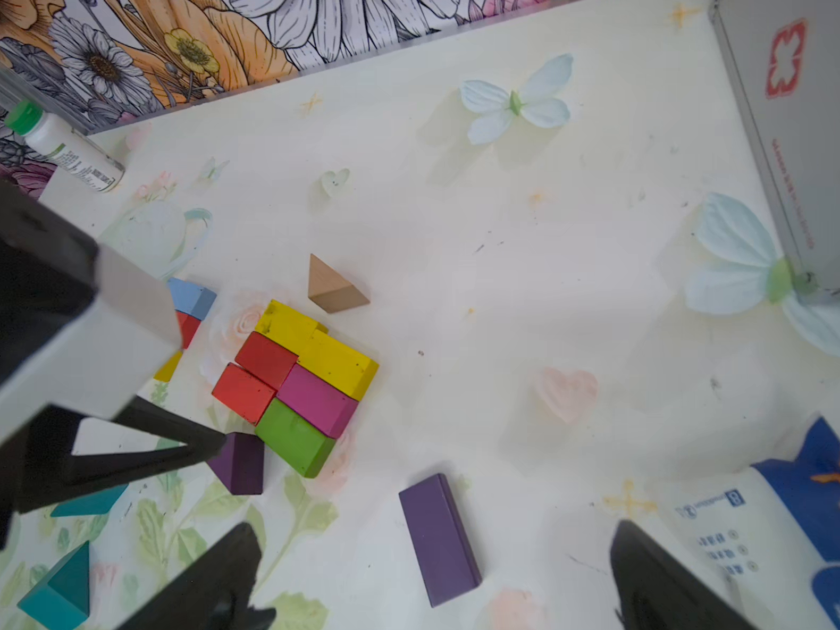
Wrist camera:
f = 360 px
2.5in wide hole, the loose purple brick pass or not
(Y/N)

Y

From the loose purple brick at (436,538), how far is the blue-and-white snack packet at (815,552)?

approximately 7in

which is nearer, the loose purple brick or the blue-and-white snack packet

the blue-and-white snack packet

